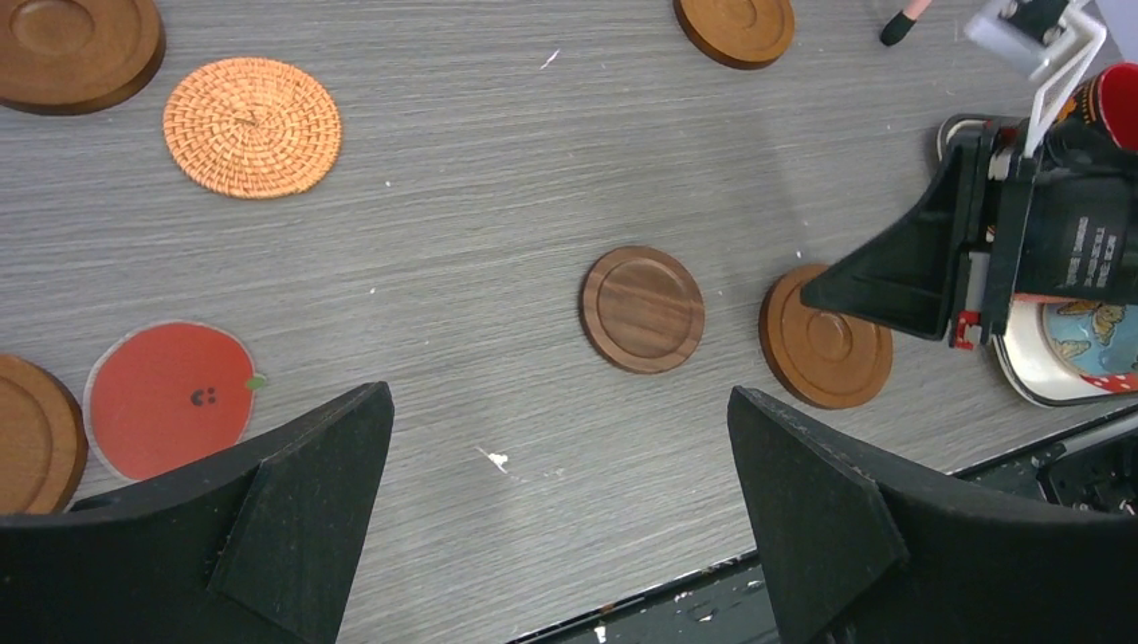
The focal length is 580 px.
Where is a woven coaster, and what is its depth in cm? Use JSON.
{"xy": [250, 120], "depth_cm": 35.3}
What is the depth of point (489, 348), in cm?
36.4
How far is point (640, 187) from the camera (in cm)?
42.4
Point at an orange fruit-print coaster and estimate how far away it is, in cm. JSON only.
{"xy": [176, 381], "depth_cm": 31.1}
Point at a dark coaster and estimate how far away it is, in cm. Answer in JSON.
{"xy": [642, 301], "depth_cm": 39.5}
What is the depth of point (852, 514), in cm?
8.4
